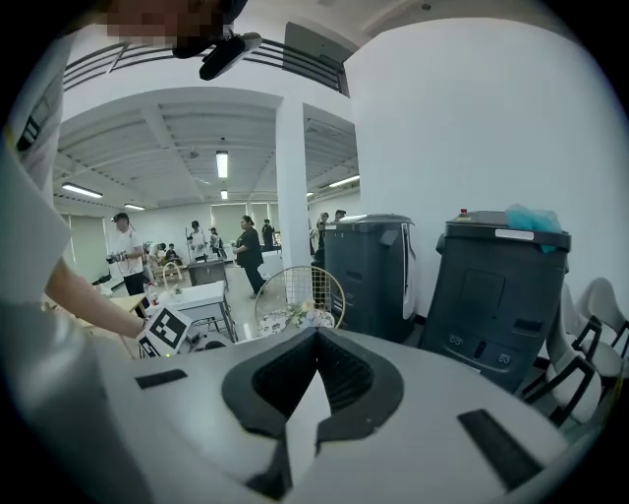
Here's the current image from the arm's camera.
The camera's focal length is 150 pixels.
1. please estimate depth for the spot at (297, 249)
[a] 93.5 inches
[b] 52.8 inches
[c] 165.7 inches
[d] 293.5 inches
[b]
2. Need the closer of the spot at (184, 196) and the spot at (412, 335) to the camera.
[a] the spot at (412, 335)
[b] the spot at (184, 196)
[a]
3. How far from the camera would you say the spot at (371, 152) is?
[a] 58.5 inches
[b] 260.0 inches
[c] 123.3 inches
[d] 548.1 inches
[a]
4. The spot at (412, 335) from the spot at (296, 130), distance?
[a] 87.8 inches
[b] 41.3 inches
[a]
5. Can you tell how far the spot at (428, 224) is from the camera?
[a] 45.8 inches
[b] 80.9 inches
[a]
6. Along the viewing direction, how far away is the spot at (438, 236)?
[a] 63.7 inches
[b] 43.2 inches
[b]
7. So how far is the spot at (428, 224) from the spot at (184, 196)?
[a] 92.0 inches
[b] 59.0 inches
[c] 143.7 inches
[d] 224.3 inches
[d]
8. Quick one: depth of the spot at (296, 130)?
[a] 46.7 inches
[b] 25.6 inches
[a]
